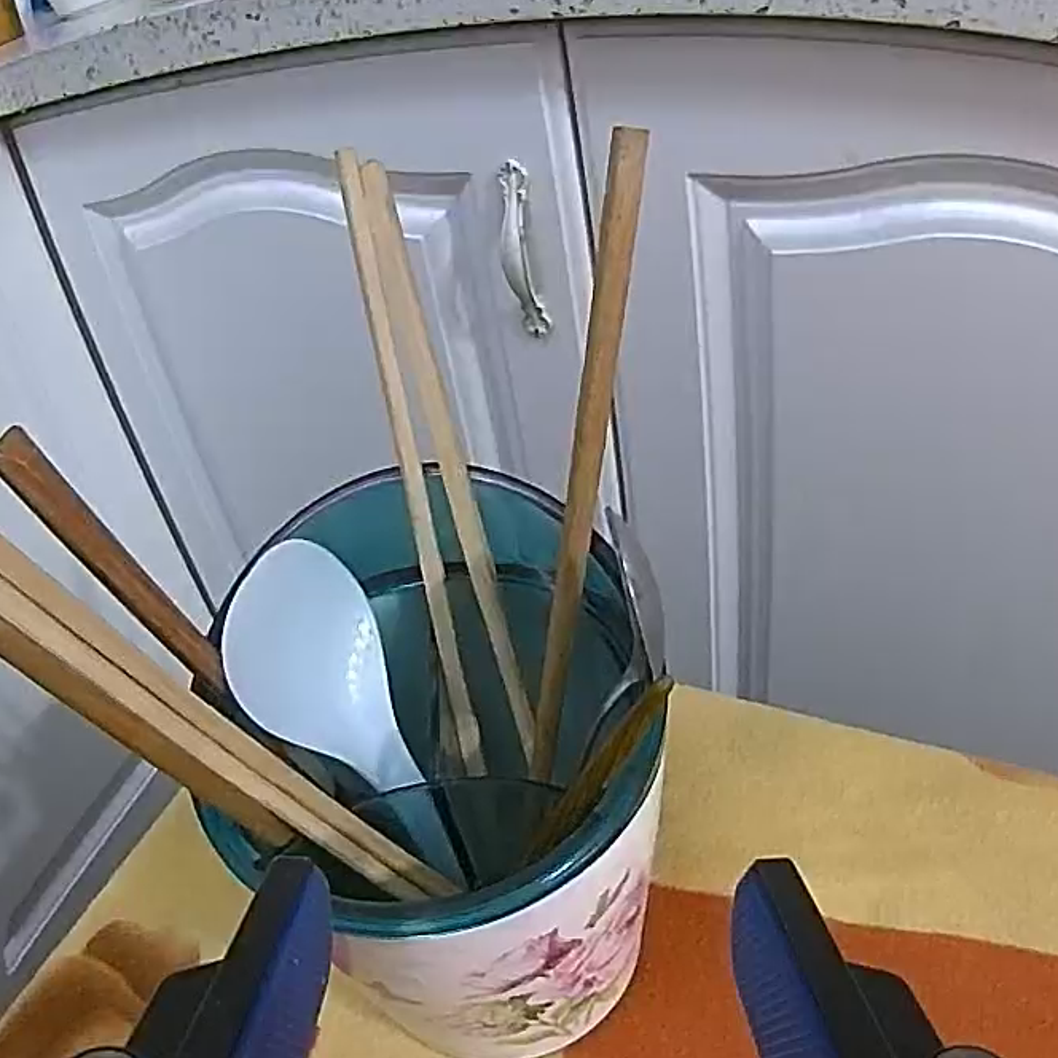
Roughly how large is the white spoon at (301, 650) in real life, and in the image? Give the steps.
Physical span ≈ 5.8 cm
Edges: (270, 548), (334, 757)
Span in the image = √((334 − 270)² + (757 − 548)²) = 219 px
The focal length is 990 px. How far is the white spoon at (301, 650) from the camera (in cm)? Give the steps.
Depth = focal length × physical span / span in the image = 990 × 5.8 / 219 = 26.2 cm
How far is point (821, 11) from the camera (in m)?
0.34
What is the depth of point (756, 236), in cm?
46.1
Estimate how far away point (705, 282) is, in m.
0.49
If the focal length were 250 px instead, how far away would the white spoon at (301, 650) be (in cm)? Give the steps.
Depth = focal length × physical span / span in the image = 250 × 5.8 / 219 = 6.6 cm
